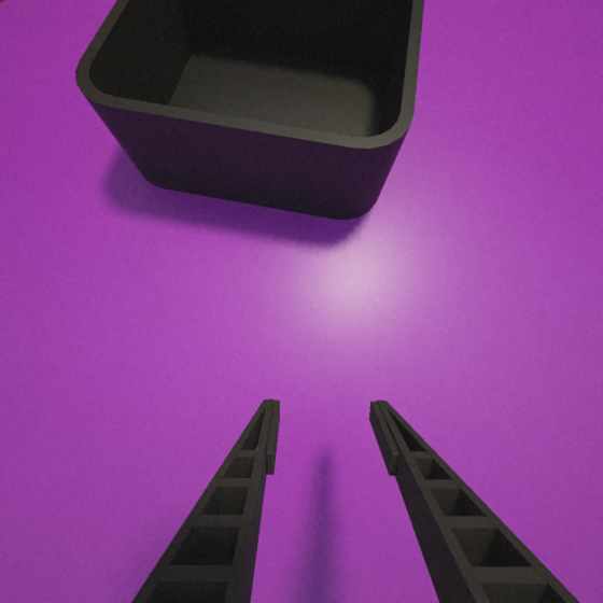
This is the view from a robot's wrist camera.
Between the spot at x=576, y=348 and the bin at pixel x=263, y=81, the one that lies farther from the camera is the bin at pixel x=263, y=81.
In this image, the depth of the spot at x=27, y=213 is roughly 0.189m.
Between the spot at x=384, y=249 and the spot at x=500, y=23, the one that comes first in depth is the spot at x=384, y=249.
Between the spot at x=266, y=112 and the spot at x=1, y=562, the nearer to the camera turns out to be the spot at x=1, y=562.
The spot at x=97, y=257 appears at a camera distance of 0.180m.
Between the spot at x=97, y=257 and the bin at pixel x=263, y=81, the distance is 0.191m.
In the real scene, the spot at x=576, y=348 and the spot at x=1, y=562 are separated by 0.335m, point to point.
